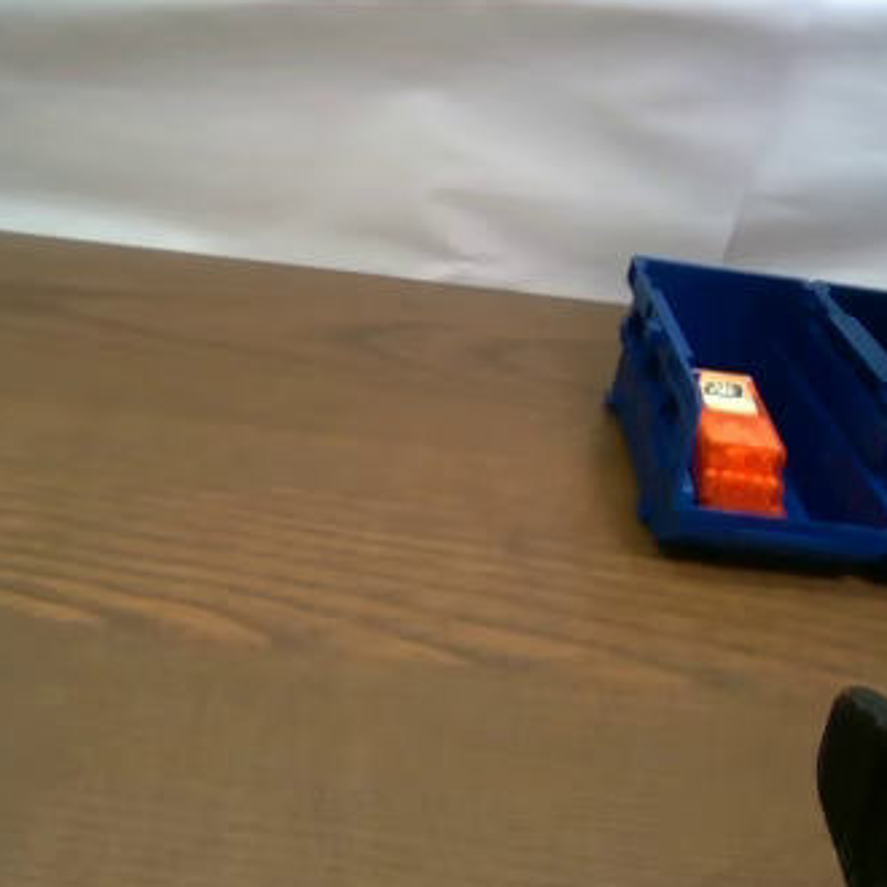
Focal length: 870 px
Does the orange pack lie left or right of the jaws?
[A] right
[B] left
[A] right
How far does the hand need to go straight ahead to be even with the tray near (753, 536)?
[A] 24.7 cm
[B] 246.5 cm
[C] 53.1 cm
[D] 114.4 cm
[A] 24.7 cm
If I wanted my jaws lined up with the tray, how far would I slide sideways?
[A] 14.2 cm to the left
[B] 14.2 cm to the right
[B] 14.2 cm to the right
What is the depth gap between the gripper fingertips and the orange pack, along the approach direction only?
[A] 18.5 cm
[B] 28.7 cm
[B] 28.7 cm
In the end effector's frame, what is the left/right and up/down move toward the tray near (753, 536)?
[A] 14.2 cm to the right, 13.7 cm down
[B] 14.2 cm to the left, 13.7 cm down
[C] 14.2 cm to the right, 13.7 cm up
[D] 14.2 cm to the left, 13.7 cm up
[A] 14.2 cm to the right, 13.7 cm down
